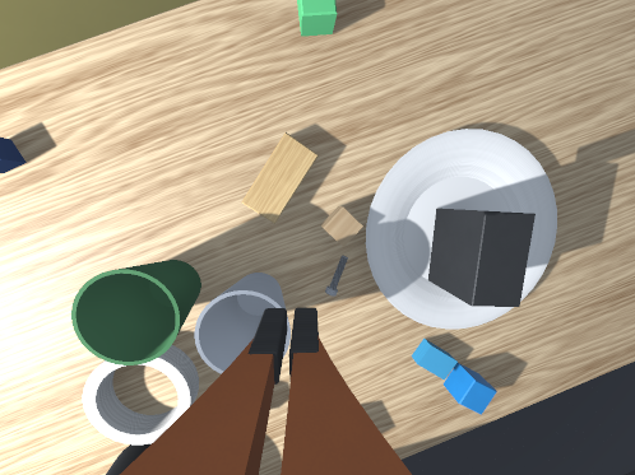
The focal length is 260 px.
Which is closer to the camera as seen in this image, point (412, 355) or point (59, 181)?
point (59, 181)

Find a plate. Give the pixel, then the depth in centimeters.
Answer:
(453,184), 27.2 centimeters

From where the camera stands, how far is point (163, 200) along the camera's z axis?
252mm

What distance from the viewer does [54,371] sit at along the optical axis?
0.27 metres

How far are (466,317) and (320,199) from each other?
20.5 centimetres

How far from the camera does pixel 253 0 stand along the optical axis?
0.23 meters

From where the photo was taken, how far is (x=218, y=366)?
195 mm

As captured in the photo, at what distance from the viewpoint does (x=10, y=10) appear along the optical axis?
40.8 centimetres

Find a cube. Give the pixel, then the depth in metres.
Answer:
(341, 226), 0.244 metres

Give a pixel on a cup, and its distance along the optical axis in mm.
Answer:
[236, 319], 251 mm

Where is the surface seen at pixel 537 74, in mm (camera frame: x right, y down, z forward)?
(226, -168, 268)

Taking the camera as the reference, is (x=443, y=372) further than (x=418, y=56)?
Yes

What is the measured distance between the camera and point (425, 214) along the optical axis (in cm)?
27.4

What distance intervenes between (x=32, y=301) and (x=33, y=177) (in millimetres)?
120

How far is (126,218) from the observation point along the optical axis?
251 mm

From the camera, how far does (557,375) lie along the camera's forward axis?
0.32 meters

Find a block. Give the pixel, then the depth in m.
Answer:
(279, 178), 0.241 m

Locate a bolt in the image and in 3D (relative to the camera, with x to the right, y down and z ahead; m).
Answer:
[337,276], at (0.020, 0.041, 0.270)

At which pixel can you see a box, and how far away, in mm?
(481, 255), 208 mm

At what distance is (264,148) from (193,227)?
0.11 metres

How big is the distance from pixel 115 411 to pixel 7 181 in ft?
0.80

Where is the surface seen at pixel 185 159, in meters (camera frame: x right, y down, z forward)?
(-0.127, -0.075, 0.249)

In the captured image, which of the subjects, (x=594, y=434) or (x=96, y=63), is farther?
(x=594, y=434)
